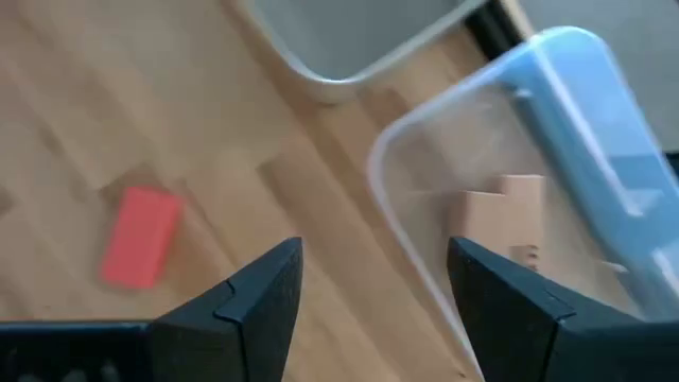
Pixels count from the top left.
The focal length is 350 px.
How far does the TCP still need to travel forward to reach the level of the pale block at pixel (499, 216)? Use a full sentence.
The remaining forward travel before the fingers are even with the pale block at pixel (499, 216) is 12 centimeters.
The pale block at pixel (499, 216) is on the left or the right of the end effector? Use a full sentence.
With the gripper as reference, the pale block at pixel (499, 216) sits to the right.
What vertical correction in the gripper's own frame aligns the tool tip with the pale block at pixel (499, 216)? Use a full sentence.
The up/down offset of the pale block at pixel (499, 216) from the tool axis, in the gripper frame, is 4 centimeters down.
